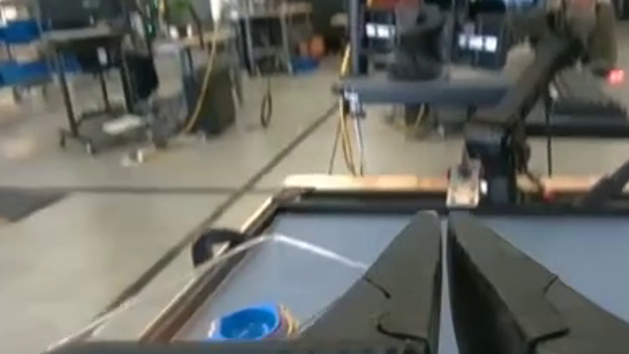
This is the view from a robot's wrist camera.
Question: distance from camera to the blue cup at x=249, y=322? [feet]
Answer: 1.6 ft

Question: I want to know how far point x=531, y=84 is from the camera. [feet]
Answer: 2.7 ft

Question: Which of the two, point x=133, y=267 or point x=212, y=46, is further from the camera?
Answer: Point x=212, y=46

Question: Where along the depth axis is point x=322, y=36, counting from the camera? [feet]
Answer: 16.4 ft

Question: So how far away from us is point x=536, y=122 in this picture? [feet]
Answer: 3.6 ft

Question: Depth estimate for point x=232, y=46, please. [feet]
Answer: 16.1 ft

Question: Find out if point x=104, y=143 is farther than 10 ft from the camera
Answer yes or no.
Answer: Yes

